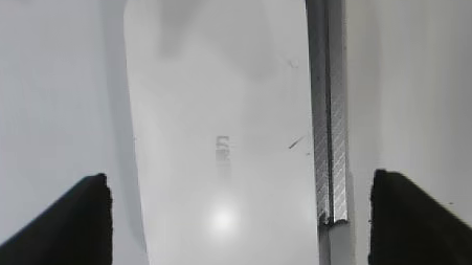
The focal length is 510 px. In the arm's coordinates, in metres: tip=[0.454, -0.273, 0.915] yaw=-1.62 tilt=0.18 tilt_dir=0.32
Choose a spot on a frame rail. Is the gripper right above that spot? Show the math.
Frame rail: at (326, 76)
Going straight down, the gripper lands at: (245, 131)
Error right in the image ≈ 0.031 m
Error up in the image ≈ 0.012 m
Image right, in the arm's axes = (cos(yaw), sin(yaw)) = (cos(-1.62), sin(-1.62)) = (-0.049, -0.999)
Image up, in the arm's axes = (-sin(yaw), cos(yaw)) = (0.999, -0.049)
Move = error right * image right + error up * image up = 0.031 * (-0.049, -0.999) + 0.012 * (0.999, -0.049) = (0.010, -0.032) m
Target = tip + move = (0.454, -0.273) + (0.010, -0.032) = (0.464, -0.305) m
Length of the move = sqrt(0.010^2 + (-0.032)^2) = 0.034 m
Lined up (within 0.02 m)? 0.034 >= 0.02, so no
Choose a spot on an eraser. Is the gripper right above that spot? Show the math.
Eraser: at (221, 150)
Going straight down, the gripper lands at: (245, 131)
Error right in the image ≈ -0.008 m
Error up in the image ≈ -0.007 m
Image right, in the arm's axes = (cos(yaw), sin(yaw)) = (cos(-1.62), sin(-1.62)) = (-0.049, -0.999)
Image up, in the arm's axes = (-sin(yaw), cos(yaw)) = (0.999, -0.049)
Move = error right * image right + error up * image up = -0.008 * (-0.049, -0.999) + (-0.007) * (0.999, -0.049) = (-0.007, 0.008) m
Target = tip + move = (0.454, -0.273) + (-0.007, 0.008) = (0.447, -0.265) m
Length of the move = sqrt((-0.007)^2 + 0.008^2) = 0.011 m
Lined up (within 0.02 m)? 0.011 < 0.02, so yes
